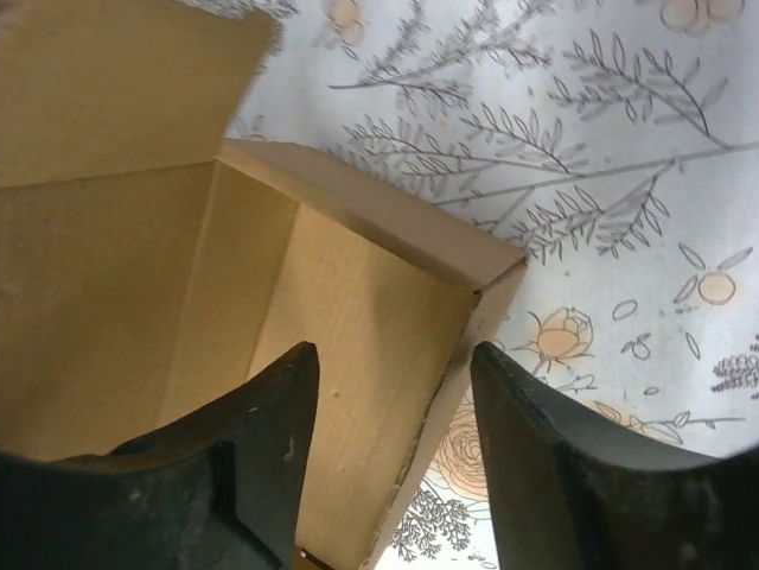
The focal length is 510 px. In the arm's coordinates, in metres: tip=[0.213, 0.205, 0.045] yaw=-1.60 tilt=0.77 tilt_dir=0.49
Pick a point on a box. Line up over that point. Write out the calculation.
Box: pixel (125, 255)
Spot straight below the gripper: (445, 318)
Gap right in the picture ≈ -0.057 m
Gap up in the picture ≈ 0.031 m
Picture right, in the arm's axes = (cos(yaw), sin(yaw)) = (cos(-1.60), sin(-1.60)) = (-0.029, -1.000)
Picture up, in the arm's axes = (-sin(yaw), cos(yaw)) = (1.000, -0.029)
Move = gap right * picture right + gap up * picture up = -0.057 * (-0.029, -1.000) + 0.031 * (1.000, -0.029) = (0.033, 0.056) m
Target = tip + move = (0.213, 0.205) + (0.033, 0.056) = (0.246, 0.261) m
Length of the move = sqrt(0.033^2 + 0.056^2) = 0.065 m
Lined up before the move (within 0.02 m)? 0.065 >= 0.02, so no
